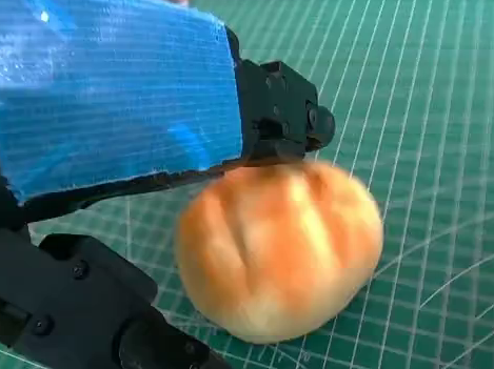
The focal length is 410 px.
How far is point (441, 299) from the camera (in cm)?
15.9
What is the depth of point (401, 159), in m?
0.20
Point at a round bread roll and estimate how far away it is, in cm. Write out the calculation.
Location: (275, 250)
Edge pixels: (179, 272), (383, 226)
Apparent size = sqrt((383 - 179)^2 + (272 - 226)^2) = 209 px
True size ≈ 7.5 cm
Distance = focal length * true size / apparent size = 410 * 7.5 / 209 = 14.7 cm
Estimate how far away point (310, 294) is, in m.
0.14
